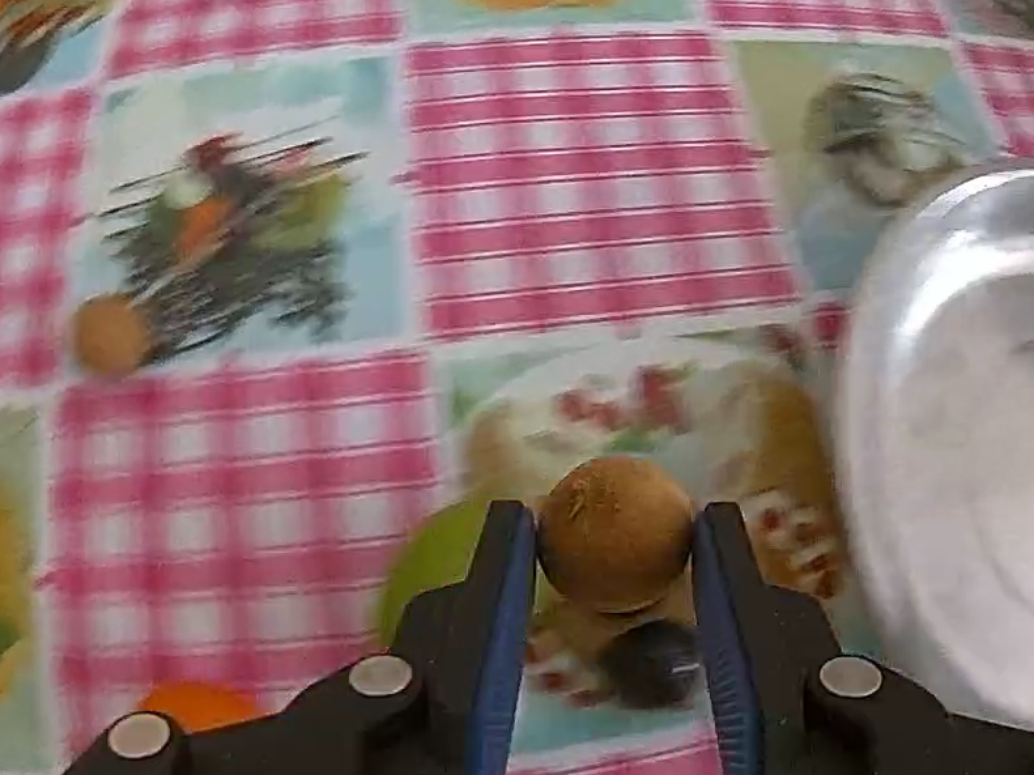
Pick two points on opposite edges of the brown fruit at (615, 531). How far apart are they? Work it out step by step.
True span ≈ 2.5 cm
Opposite edges: (615, 456), (615, 613)
Span in the image = 613 − 456 = 157 px
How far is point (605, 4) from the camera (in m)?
0.306
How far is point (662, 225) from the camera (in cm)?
26.7
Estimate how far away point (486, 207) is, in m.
0.259
